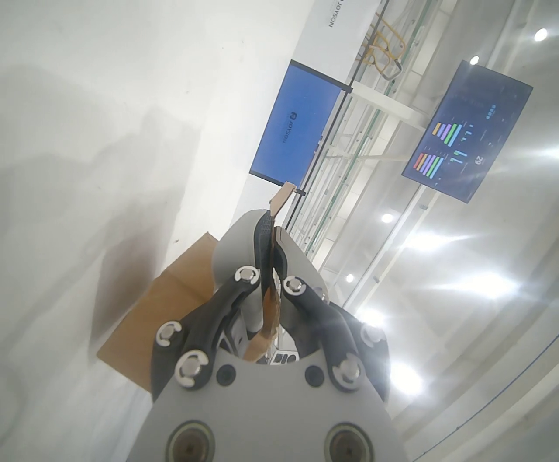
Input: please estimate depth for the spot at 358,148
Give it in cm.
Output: About 431.9 cm.
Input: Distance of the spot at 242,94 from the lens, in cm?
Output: About 24.9 cm.
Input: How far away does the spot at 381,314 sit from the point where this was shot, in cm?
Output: About 447.0 cm.
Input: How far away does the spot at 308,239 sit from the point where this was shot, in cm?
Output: About 593.0 cm.
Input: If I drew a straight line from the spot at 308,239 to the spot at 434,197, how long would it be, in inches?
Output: About 120.3 in.
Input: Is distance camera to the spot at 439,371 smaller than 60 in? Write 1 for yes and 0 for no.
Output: 0
